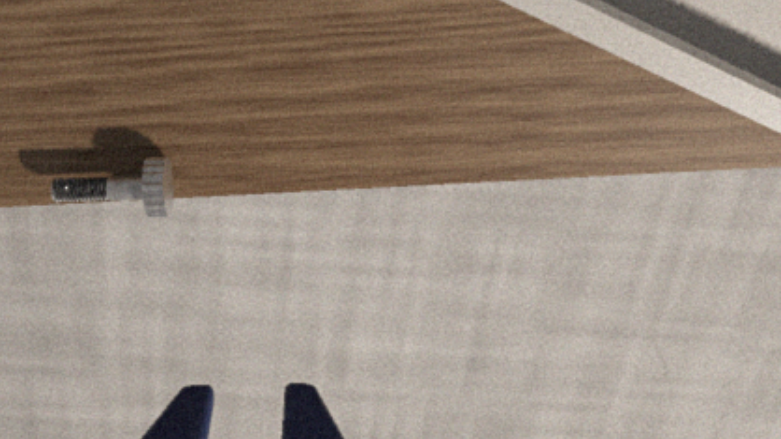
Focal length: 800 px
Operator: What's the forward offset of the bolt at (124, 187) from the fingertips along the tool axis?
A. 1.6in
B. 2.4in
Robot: B
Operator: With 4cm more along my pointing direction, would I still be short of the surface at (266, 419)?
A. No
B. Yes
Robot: B
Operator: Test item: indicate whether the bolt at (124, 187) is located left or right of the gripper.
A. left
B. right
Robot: A
